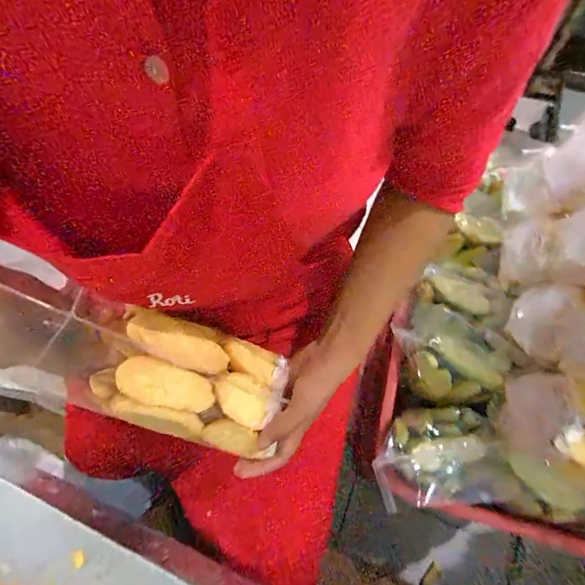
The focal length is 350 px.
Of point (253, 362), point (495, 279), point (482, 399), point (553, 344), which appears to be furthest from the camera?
point (495, 279)

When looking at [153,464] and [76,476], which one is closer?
[76,476]

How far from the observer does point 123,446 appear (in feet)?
1.54

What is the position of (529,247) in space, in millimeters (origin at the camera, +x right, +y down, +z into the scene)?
(315, -60, 463)

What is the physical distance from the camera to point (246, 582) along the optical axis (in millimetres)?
418

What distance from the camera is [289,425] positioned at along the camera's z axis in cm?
36.2

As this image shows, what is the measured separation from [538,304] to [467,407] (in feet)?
0.52

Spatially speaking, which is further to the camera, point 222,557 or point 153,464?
point 153,464

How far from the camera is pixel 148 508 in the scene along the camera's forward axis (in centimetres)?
43.4

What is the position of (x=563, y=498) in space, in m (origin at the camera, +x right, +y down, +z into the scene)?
(0.322, 0.246, 0.415)

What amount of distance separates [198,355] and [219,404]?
0.05 m

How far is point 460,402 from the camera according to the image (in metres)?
0.46

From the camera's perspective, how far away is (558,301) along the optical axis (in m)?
0.41

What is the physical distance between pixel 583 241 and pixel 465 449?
0.28 metres

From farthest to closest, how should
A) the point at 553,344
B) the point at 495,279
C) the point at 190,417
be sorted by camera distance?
the point at 495,279
the point at 553,344
the point at 190,417

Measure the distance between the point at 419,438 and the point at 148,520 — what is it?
0.35m

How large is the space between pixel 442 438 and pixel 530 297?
21.6 centimetres

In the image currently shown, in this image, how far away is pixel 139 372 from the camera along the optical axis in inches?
11.02

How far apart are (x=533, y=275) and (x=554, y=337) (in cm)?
9.4

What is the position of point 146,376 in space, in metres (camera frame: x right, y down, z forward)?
(-0.119, 0.068, 0.284)

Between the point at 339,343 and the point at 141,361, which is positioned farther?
the point at 339,343

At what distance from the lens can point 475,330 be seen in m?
0.50

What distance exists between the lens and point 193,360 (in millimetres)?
307
